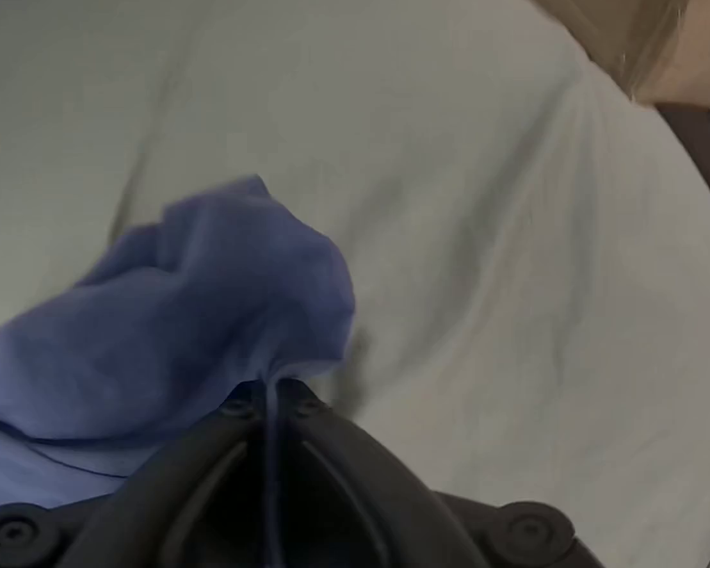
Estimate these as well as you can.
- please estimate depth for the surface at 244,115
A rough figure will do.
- Close to 19 cm.
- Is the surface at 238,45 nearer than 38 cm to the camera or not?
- yes
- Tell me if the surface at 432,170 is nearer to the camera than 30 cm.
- yes
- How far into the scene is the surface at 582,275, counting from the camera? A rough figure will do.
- 18 cm from the camera.
